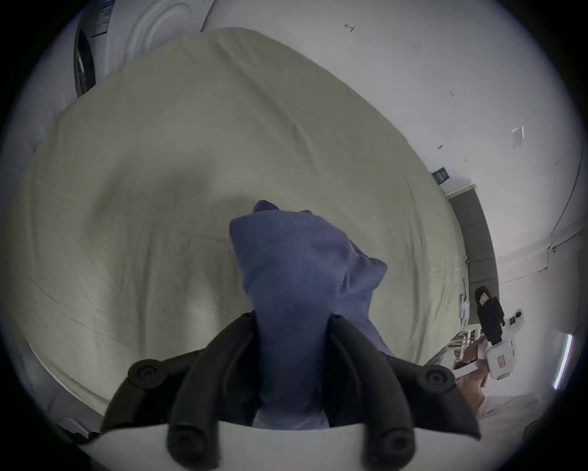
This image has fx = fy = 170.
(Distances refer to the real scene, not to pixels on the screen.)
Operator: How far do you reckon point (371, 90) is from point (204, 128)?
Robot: 97.4 centimetres
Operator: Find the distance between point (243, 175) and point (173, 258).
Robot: 11.5 centimetres
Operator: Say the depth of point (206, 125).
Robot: 17.2 centimetres
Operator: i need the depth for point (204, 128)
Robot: 17.0 centimetres
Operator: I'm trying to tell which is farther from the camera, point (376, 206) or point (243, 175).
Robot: Point (376, 206)
